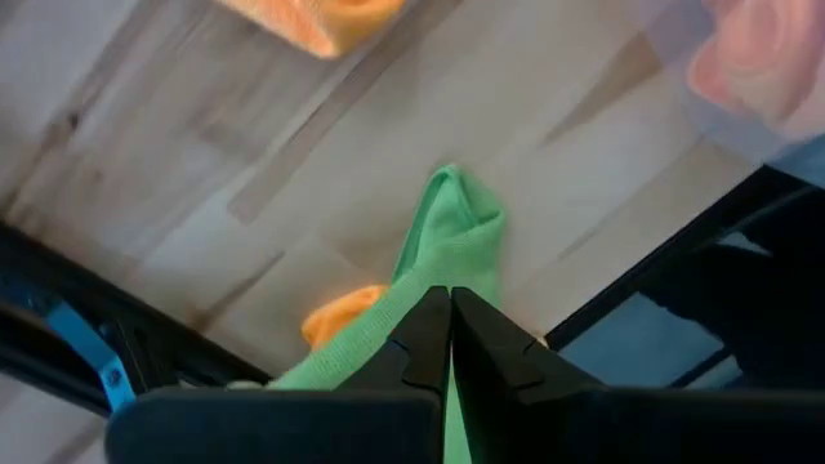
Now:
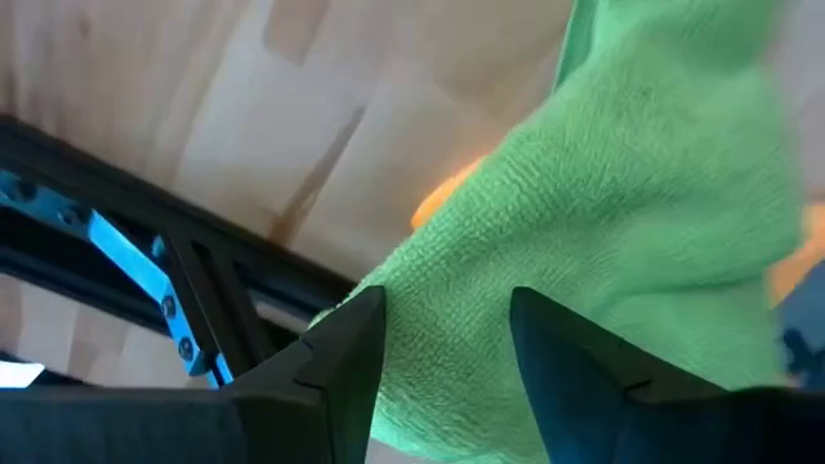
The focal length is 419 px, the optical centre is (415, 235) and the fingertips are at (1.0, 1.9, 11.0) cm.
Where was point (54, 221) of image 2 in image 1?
[25, 307]
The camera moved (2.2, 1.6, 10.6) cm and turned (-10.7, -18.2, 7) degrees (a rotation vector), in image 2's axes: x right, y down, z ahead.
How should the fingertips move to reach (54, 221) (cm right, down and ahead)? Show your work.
Match in image 1: (25, 307)
Lens distortion: small
Corrected for the turn = (25, 307) rotated by (10.7, 18.2, -7) degrees = (231, 252)
Parallax in x = 231 - 54 = 177 px
Pixels from centre = 231 - 415 = -184 px
Depth = (focal length * move right - pixels from centre * move ahead) / parallax = (419 * 2.2 - (-184) * 10.6) / 177 = (921.8 - (-1950.4)) / 177 = 2872.2 / 177 = 16.2 cm
Right of the camera ~ -14.2 cm
Down from the camera ~ -0.6 cm
From the fingertips = (right, down, depth) - fingertips = (-14.2, -0.6, 16.2) - (1.0, 1.9, 11.0) = (-15.2, -2.5, 5.2) cm
Between the fingers? no
